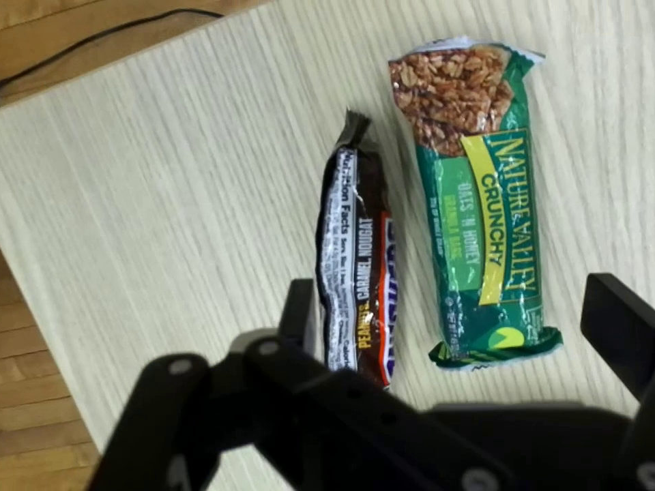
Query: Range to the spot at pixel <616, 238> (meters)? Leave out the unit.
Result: 0.205
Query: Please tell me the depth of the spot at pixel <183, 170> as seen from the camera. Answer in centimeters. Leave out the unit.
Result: 22.7
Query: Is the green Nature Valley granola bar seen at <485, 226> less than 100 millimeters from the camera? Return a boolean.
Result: False
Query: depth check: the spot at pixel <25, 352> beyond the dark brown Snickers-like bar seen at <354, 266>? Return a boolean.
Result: True
